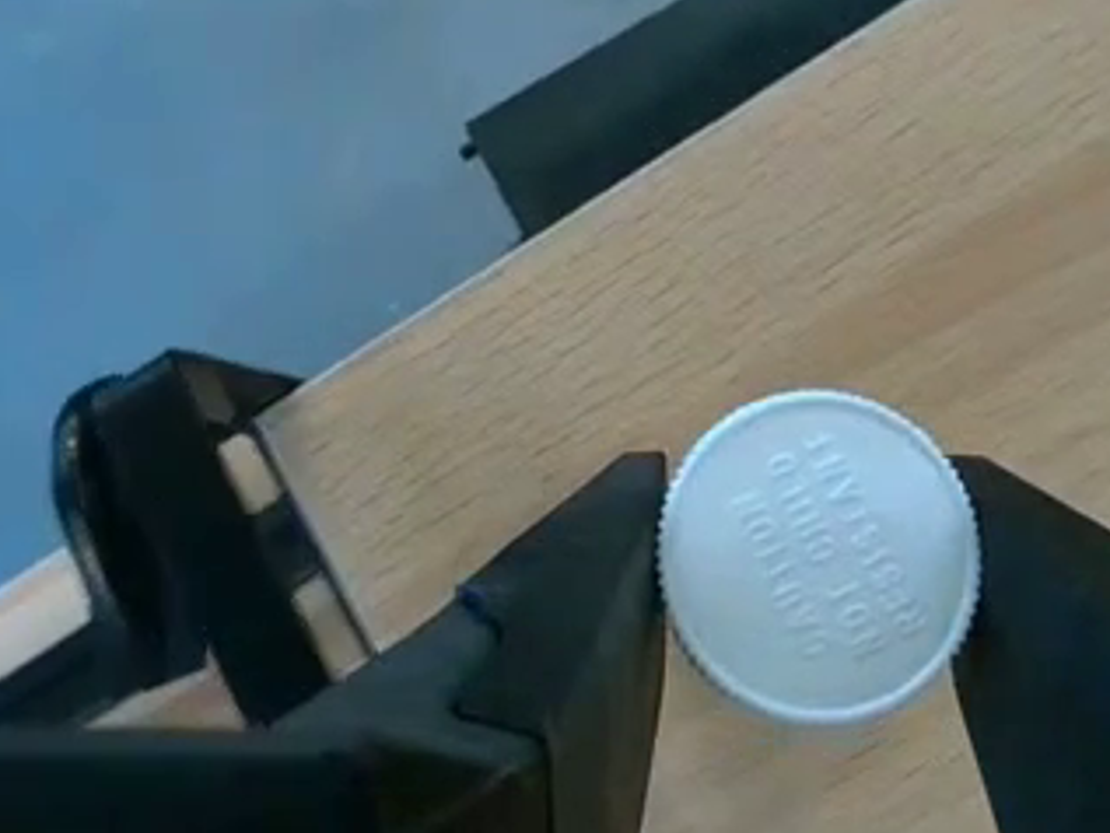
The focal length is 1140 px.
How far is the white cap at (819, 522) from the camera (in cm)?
9.0
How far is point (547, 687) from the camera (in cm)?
6.3
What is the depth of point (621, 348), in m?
0.16
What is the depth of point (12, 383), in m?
1.23
